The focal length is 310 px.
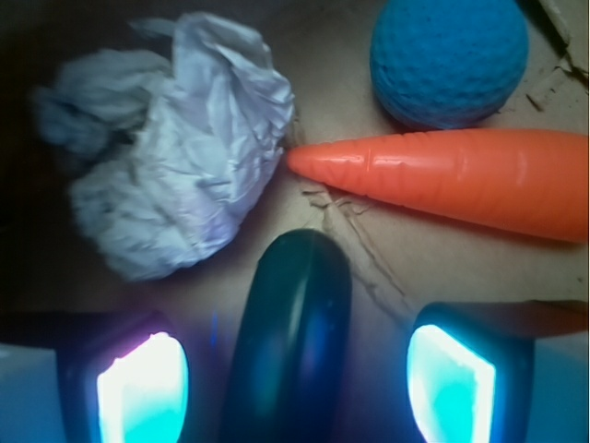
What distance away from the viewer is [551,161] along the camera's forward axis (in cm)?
6.7

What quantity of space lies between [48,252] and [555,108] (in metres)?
0.17

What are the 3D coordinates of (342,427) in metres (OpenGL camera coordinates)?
(0.017, -0.055, -0.080)

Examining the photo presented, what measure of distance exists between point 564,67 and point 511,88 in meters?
0.05

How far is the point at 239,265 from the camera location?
88 millimetres

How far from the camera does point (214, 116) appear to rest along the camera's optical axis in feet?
0.19

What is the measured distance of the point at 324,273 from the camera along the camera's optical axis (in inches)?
2.75

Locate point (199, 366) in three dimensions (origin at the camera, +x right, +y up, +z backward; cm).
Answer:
(-2.3, -4.0, -8.5)

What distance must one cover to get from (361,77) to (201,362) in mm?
98

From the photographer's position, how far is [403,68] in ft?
0.23

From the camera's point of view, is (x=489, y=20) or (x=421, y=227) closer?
(x=489, y=20)

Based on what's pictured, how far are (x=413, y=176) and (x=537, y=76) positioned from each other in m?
0.07

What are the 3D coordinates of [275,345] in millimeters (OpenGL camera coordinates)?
(-1, -26, -65)

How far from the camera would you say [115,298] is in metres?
0.09

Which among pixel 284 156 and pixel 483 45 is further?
pixel 284 156

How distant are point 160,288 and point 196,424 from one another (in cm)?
4.0

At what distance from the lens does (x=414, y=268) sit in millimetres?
85

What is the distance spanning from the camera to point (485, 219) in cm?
7.5

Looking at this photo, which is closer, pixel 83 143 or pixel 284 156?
pixel 83 143

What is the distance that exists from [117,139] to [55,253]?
0.06m

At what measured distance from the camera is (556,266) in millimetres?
82
